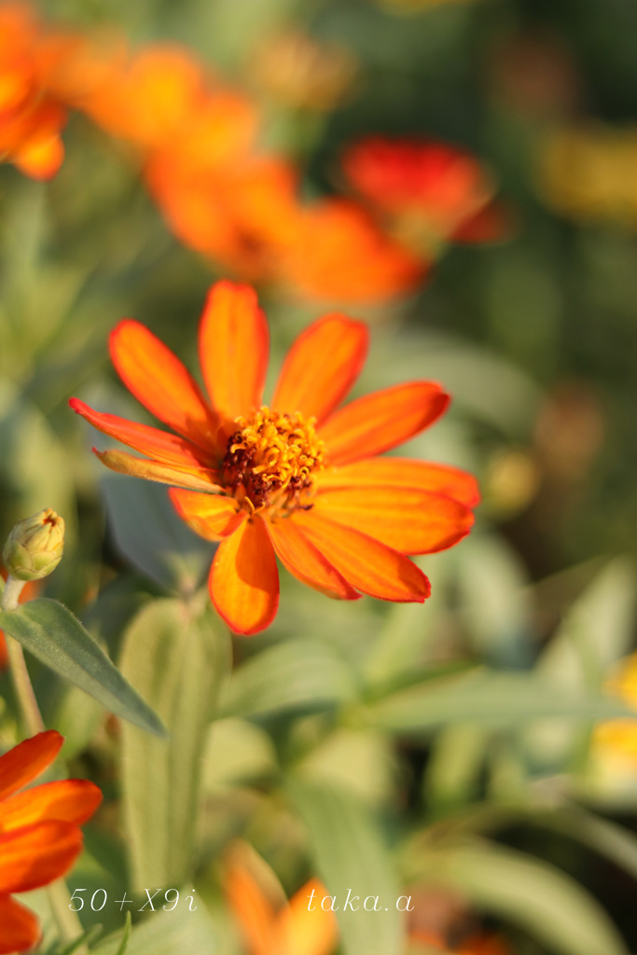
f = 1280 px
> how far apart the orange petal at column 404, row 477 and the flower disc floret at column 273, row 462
Looks like 0.018 m.
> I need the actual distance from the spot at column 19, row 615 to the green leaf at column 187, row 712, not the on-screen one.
approx 0.028 m
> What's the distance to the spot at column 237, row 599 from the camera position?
Somewhere near 0.143 m.
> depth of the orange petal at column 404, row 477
About 0.168 m from the camera.
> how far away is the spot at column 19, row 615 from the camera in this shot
0.143 m, roughly.
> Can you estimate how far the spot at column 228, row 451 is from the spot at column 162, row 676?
I get 0.030 m.
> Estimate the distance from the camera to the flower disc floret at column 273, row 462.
Roughly 0.163 m from the viewpoint.
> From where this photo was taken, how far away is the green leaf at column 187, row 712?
Around 0.161 m.
